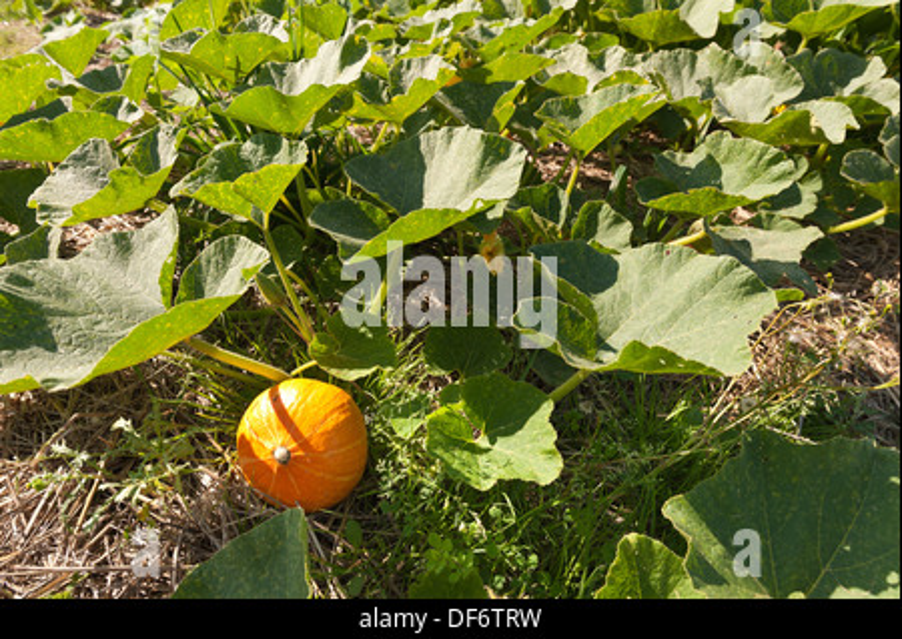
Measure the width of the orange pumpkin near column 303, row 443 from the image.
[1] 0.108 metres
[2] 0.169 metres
2
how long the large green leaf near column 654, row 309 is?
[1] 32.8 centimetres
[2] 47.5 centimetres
1
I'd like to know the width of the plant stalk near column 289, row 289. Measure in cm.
1.3 centimetres
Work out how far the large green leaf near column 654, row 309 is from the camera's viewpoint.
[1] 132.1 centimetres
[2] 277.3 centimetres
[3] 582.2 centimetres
1
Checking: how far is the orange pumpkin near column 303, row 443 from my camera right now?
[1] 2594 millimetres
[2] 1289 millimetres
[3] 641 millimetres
2
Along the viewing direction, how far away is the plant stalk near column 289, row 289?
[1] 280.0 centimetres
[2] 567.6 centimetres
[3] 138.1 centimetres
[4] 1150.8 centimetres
3
